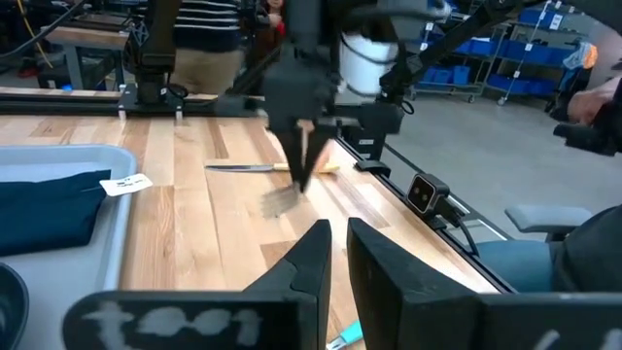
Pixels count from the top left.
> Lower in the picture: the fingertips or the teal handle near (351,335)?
the teal handle near (351,335)
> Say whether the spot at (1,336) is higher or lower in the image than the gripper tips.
lower
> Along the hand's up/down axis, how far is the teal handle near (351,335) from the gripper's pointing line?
16.0 cm down
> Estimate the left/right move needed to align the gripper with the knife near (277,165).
7.0 cm to the left
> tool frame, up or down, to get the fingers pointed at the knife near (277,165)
down
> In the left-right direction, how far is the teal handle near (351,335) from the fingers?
2.2 cm to the right
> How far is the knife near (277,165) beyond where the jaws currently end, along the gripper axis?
40.0 cm
